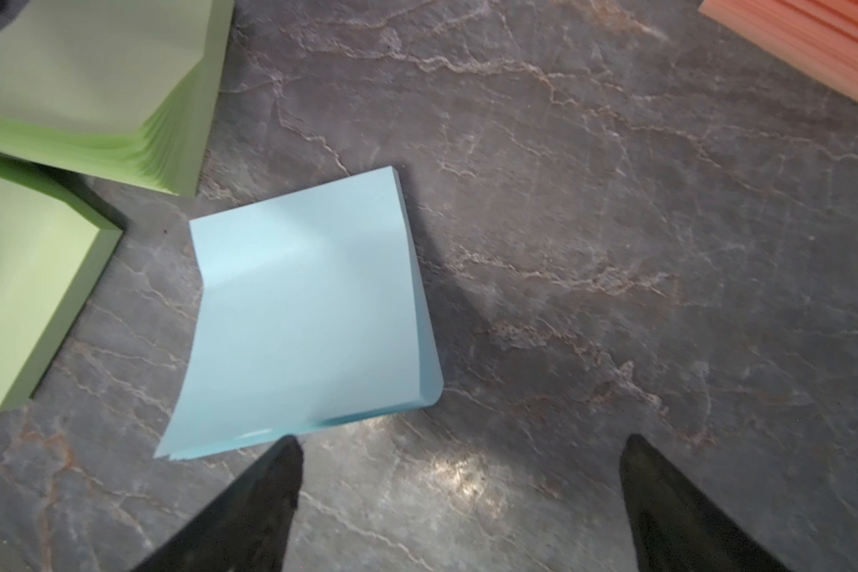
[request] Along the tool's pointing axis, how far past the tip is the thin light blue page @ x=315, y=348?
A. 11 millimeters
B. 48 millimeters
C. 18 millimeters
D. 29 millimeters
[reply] D
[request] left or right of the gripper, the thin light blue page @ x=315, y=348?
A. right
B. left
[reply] B
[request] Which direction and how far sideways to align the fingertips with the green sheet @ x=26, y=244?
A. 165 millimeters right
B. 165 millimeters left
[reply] B
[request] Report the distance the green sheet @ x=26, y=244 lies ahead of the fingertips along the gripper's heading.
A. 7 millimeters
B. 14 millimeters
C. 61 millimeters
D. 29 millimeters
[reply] C
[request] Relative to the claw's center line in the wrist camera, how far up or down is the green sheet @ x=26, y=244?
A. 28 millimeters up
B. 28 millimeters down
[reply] A
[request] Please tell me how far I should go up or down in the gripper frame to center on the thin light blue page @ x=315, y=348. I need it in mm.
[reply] 10 millimeters up.
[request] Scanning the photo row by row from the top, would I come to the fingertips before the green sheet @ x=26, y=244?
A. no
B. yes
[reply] A
